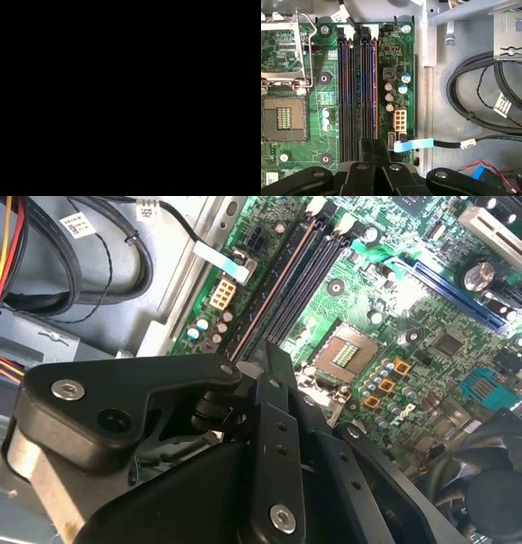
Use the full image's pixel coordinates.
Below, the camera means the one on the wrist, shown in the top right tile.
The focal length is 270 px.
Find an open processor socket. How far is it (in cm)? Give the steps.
Location: (280, 119)
Edge pixels: (262, 119), (306, 119)
Span in pixels = 306 − 262 = 44 px
Real span ≈ 4.0 cm
Depth = focal length × real span / span in pixels = 270 × 4.0 / 44 = 24.5 cm
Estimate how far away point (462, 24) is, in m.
0.249
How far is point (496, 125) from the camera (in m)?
0.236
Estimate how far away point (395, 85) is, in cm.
23.8
